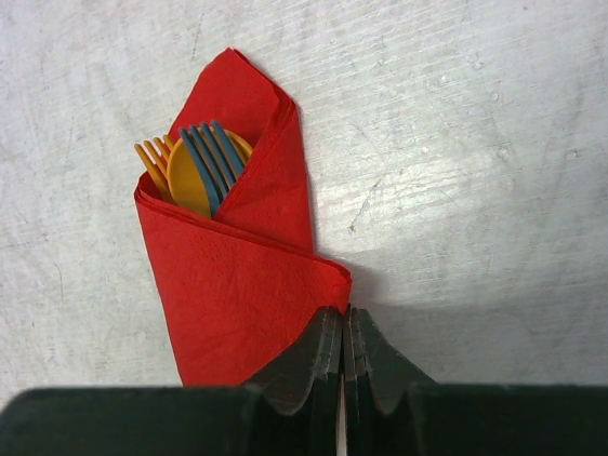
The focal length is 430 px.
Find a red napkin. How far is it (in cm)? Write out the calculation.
Position in the image: (241, 278)
Endpoints: (146, 244), (307, 193)
Apparent size = sqrt((307 - 146)^2 + (244 - 193)^2) = 169 px
Physical size: about 6.8 cm
Depth = focal length * physical size / apparent size = 430 * 6.8 / 169 = 17.3 cm
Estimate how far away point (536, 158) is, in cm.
13.1
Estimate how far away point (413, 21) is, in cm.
14.0
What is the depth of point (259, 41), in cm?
16.3
